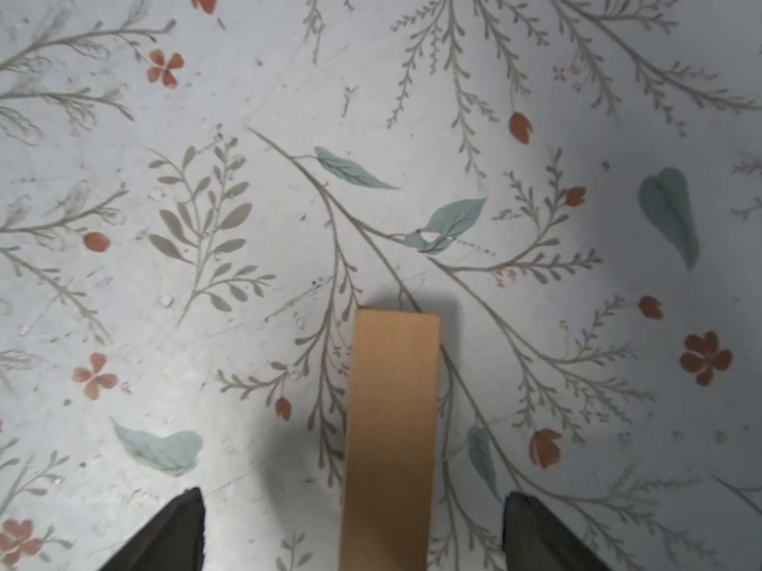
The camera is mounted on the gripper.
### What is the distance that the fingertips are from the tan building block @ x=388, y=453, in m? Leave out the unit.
0.016

